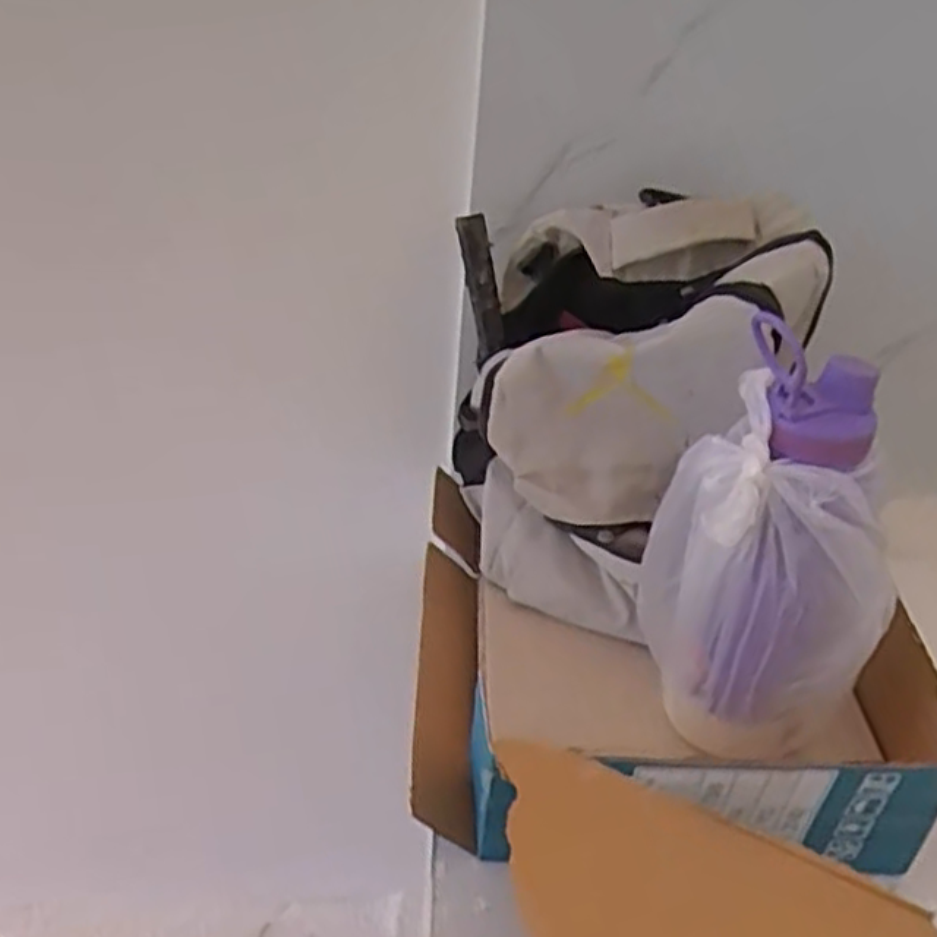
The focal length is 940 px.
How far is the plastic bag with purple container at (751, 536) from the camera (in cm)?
63.1
